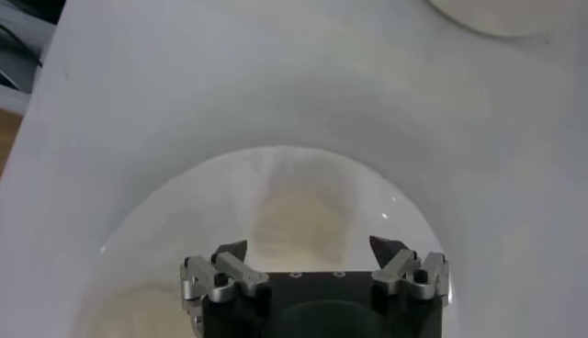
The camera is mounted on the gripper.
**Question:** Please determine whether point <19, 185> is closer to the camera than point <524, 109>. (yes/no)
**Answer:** yes

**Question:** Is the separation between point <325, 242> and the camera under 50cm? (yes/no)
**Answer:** yes

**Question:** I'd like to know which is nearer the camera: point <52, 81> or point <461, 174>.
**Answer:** point <52, 81>

